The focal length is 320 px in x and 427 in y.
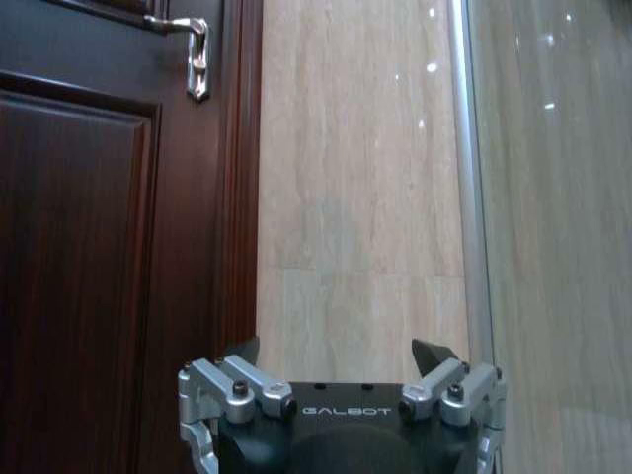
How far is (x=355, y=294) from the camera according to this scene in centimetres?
65.2

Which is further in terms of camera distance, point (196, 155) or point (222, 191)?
point (196, 155)

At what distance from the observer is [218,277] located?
22.25 inches

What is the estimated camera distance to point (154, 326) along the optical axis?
2.000ft

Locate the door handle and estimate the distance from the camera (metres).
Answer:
(197, 53), 0.693 metres

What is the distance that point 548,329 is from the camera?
2.577 ft

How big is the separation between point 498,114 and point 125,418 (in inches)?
40.76

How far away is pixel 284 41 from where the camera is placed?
682mm

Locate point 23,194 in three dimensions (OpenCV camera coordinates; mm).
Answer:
(-529, -59, 569)

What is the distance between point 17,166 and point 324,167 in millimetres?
558

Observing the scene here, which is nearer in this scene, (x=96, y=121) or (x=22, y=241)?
(x=22, y=241)

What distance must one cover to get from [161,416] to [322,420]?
59.6cm

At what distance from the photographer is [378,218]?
27.53 inches

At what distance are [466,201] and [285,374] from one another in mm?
527

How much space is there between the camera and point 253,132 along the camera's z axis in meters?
0.607

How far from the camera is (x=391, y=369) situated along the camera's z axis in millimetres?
654

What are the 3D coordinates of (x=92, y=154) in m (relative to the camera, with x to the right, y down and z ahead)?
(-0.439, -0.121, 0.615)

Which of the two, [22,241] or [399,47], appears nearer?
[22,241]
